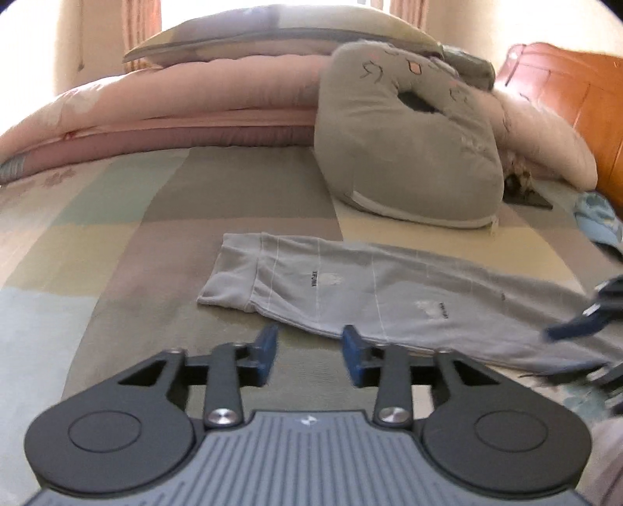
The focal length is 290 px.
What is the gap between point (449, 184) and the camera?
0.326 m

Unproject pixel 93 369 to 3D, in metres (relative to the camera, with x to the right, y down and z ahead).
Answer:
(-0.159, 0.078, 0.161)

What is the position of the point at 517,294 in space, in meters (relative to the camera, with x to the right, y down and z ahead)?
(0.231, 0.033, 0.261)

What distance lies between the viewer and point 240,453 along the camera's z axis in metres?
0.049

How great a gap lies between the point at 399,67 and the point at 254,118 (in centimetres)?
27.7

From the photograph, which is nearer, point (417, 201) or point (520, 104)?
point (417, 201)

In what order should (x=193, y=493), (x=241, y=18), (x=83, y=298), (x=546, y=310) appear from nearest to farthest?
1. (x=193, y=493)
2. (x=83, y=298)
3. (x=546, y=310)
4. (x=241, y=18)

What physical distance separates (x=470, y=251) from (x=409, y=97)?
10.20 inches

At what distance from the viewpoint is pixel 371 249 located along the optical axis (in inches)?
11.54

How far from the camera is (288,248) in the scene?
0.934 ft

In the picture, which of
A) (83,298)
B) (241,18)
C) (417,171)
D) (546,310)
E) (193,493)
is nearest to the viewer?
(193,493)

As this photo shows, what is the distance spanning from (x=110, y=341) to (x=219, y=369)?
163 mm

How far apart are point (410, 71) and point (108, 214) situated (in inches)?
19.63

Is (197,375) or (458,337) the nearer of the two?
(197,375)

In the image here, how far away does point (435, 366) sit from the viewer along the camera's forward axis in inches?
3.45

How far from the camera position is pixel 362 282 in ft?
0.837

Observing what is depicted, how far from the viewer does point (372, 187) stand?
1.089ft

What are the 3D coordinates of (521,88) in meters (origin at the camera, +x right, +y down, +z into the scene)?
(1.094, -0.905, 0.986)

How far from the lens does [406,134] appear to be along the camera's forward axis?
0.335 metres

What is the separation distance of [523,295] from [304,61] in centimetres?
50.8

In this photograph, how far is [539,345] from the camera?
0.207 metres

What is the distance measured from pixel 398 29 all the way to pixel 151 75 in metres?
0.516

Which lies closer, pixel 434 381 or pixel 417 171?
pixel 434 381
